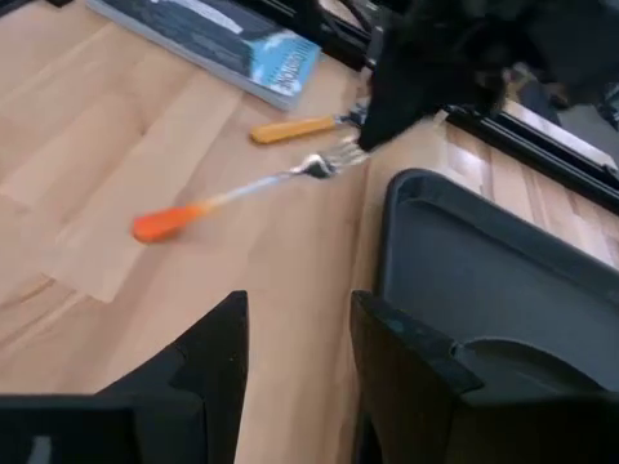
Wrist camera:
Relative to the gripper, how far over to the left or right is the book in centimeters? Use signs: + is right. -6.6
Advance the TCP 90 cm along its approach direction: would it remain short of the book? No
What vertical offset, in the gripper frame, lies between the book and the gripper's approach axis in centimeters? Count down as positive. -10.1
